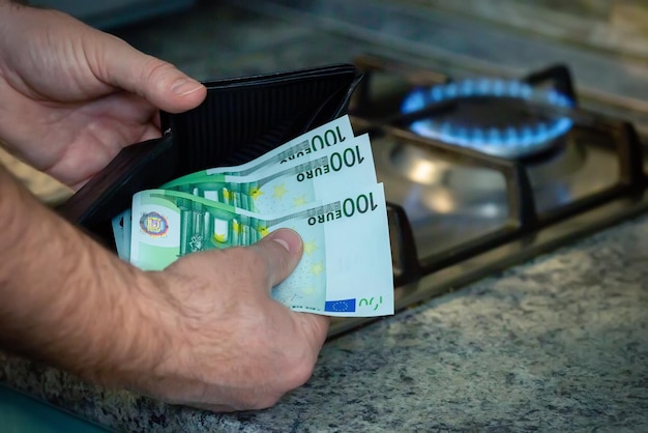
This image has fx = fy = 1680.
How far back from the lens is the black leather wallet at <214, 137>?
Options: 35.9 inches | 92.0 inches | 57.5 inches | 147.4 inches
35.9 inches
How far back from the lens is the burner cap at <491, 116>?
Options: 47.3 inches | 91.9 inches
47.3 inches
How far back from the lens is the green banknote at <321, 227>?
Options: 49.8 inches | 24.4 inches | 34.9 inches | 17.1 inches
34.9 inches
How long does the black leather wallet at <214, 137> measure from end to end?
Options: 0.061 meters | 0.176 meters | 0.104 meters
0.176 meters
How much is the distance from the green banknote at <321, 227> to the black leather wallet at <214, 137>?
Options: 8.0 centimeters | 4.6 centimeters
8.0 centimeters
